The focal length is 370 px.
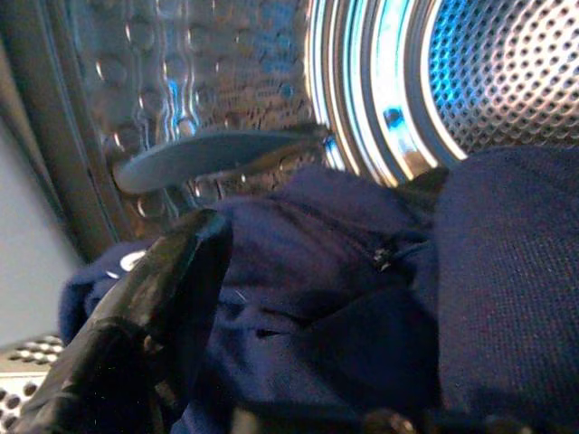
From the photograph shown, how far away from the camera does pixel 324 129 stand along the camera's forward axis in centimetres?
52.3

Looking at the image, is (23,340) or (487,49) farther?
(487,49)

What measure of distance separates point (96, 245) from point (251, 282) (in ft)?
0.562

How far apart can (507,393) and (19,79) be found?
0.279 metres

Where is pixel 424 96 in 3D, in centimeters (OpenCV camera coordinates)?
(17.5, -15.2, 47.5)

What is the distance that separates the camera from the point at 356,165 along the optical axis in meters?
0.522

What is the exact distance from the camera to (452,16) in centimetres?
43.1

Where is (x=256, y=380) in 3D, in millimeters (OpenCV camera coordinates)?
(-9, 45, 98)

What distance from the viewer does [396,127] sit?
494mm

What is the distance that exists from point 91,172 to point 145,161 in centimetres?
5.2

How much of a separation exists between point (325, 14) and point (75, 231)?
0.399m

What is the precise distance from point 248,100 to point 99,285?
36.6cm

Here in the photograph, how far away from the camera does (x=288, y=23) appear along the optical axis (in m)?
0.466

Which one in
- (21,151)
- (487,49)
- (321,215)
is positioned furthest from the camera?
(487,49)

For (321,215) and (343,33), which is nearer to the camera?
(321,215)

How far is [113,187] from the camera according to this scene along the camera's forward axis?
28.0 cm

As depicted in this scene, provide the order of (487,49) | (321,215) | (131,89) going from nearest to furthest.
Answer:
(321,215) → (131,89) → (487,49)

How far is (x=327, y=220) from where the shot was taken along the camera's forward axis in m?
0.151

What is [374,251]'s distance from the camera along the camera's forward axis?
14.0 centimetres

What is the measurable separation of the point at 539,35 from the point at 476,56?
6.2cm

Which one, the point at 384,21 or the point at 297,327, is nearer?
the point at 297,327

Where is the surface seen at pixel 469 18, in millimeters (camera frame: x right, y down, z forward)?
(209, -226, 423)

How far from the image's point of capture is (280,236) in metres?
0.136
